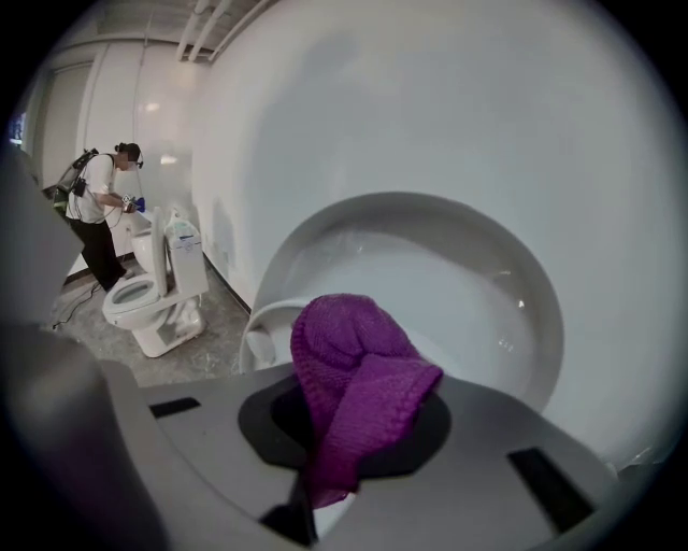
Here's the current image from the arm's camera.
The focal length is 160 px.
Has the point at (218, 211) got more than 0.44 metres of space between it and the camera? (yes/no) Yes
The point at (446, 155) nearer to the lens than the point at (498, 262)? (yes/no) No
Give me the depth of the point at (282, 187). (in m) 0.644
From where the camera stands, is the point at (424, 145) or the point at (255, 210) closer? point at (424, 145)
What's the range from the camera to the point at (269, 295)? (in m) 0.222
